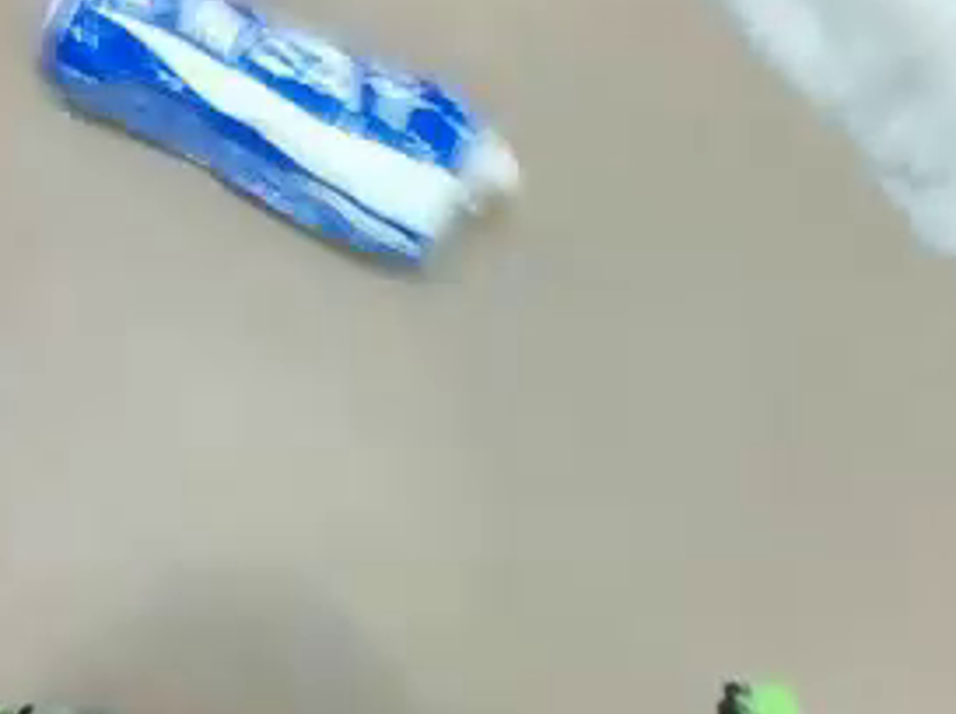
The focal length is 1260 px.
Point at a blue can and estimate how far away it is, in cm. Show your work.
Location: (271, 141)
Edges: (231, 191), (311, 31)
Apparent size = √((311 − 231)² + (191 − 31)²) = 179 px
Physical size ≈ 5.4 cm
Depth = focal length × physical size / apparent size = 1260 × 5.4 / 179 = 38.0 cm
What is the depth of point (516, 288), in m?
0.395
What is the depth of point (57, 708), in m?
0.348
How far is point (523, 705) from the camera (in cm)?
36.9
